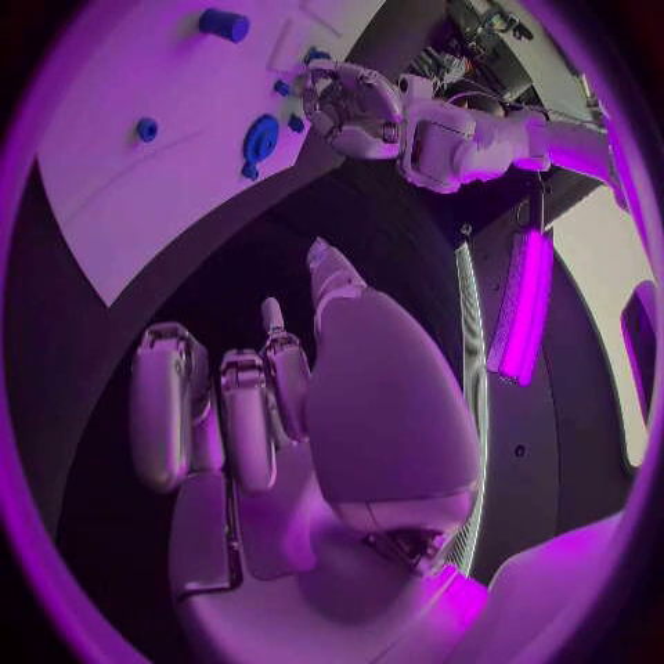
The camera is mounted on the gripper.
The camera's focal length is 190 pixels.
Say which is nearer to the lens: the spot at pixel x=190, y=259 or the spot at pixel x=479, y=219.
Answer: spot at pixel x=190, y=259
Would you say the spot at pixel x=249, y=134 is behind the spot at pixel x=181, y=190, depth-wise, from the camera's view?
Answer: yep
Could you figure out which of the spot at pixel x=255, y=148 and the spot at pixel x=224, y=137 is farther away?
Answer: spot at pixel x=255, y=148
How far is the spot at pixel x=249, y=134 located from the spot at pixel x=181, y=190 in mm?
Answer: 101
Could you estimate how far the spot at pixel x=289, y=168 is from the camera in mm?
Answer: 357
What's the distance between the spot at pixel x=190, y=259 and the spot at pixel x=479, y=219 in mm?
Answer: 3168
